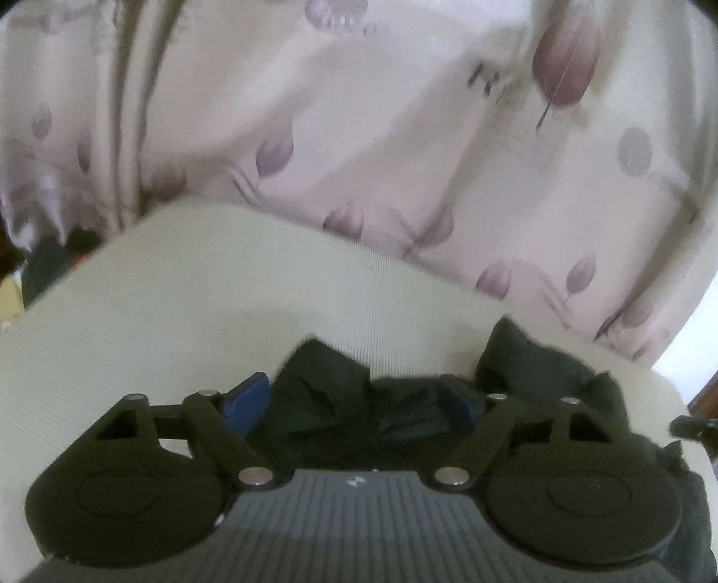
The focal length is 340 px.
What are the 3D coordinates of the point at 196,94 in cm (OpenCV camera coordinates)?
(-19.8, -25.0, 32.5)

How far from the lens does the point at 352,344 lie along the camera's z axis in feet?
1.044

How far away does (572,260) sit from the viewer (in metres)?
0.453

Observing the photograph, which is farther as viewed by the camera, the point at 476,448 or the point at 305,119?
the point at 305,119

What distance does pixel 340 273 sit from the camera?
0.403 meters

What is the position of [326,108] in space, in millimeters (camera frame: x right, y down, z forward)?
(-38, -241, 383)

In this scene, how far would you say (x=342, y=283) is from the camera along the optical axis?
0.391 metres

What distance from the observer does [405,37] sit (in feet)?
1.033

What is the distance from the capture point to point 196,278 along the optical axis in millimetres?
318

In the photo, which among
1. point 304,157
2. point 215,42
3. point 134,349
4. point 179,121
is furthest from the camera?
point 304,157

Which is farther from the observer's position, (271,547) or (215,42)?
(215,42)

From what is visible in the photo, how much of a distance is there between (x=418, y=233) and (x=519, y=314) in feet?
0.697

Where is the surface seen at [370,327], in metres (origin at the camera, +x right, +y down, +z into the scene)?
(0.016, 0.034, 0.345)

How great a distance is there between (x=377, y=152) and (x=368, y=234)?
12.2 cm

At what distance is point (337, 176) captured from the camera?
43.9 cm

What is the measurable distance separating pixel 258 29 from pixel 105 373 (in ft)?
1.297

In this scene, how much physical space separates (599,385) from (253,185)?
539mm

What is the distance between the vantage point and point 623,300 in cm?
47.1

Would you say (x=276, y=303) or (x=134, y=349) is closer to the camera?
(x=134, y=349)

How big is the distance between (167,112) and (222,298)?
10.28 inches

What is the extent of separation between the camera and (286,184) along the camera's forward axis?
1.487 ft

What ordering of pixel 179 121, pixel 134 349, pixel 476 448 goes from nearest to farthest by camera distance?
pixel 476 448
pixel 134 349
pixel 179 121

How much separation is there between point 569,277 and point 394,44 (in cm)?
44.0
